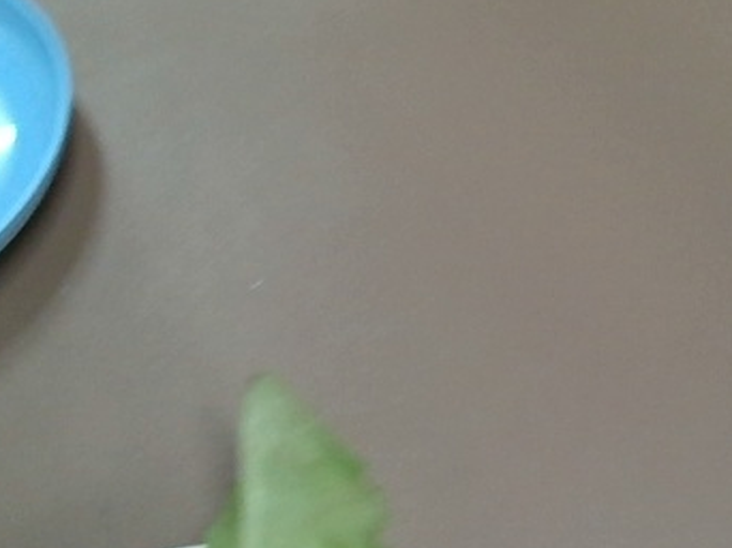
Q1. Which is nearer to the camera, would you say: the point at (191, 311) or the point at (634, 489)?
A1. the point at (634, 489)

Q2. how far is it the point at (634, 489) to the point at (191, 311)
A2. 171 millimeters

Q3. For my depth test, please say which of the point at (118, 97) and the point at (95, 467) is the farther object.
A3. the point at (118, 97)

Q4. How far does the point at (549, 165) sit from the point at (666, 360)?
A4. 98 millimeters

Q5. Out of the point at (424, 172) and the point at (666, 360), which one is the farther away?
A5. the point at (424, 172)

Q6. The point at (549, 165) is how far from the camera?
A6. 347 millimeters

